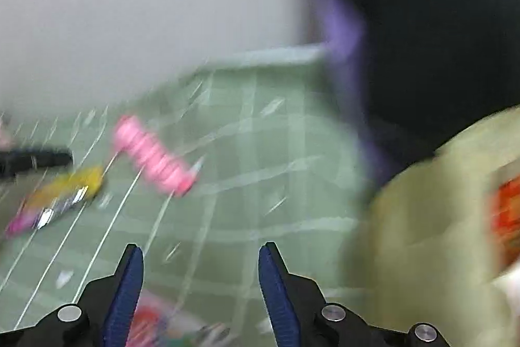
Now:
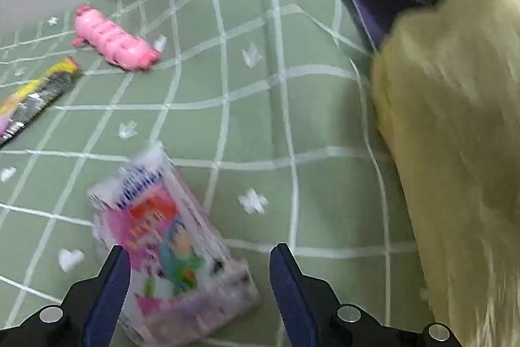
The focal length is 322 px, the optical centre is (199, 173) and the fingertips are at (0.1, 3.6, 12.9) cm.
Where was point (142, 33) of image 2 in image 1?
[180, 152]
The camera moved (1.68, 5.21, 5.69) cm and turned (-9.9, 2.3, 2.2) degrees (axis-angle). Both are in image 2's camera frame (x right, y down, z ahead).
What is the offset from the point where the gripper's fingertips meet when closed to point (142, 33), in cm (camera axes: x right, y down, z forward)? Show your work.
Same point in image 1: (180, 152)
Lens distortion: too large to triangulate
Estimated depth ≈ 28.7 cm
Right of the camera ≈ -5.6 cm
Down from the camera ≈ -13.5 cm
Offset = (right, down, depth) - fingertips = (-5.6, -13.5, 28.7) - (0.1, 3.6, 12.9) = (-5.7, -17.1, 15.8) cm
Between the fingers? no
